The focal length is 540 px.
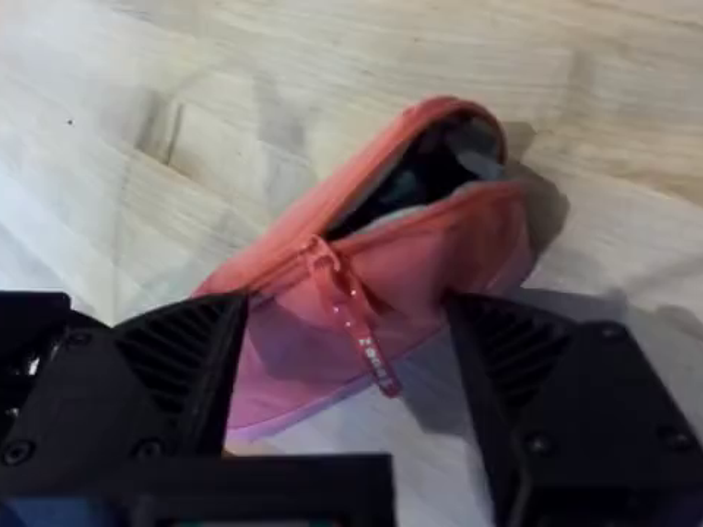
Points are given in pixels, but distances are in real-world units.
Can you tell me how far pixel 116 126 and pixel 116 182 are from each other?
4.5 centimetres

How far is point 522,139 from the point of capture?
242 millimetres

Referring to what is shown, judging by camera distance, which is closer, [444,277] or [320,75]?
[444,277]

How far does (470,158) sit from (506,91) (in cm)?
5.9

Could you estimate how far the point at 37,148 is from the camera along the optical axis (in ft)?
1.606

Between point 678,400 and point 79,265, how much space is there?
1.399 feet

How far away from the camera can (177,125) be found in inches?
14.84

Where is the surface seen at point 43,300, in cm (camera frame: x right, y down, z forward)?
(-14.5, 1.8, 24.8)

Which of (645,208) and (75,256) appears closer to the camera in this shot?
(645,208)

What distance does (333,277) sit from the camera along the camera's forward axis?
0.198 meters

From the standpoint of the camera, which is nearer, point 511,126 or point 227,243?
point 511,126

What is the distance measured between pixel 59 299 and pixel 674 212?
0.269m

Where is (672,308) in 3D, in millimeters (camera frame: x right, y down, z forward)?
(123, 17, 209)

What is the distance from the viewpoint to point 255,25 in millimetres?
336

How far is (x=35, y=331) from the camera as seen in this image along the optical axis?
239 millimetres

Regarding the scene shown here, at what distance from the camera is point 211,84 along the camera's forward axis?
35.8cm

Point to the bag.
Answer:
(450, 242)

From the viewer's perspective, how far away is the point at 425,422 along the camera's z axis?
26.6 cm
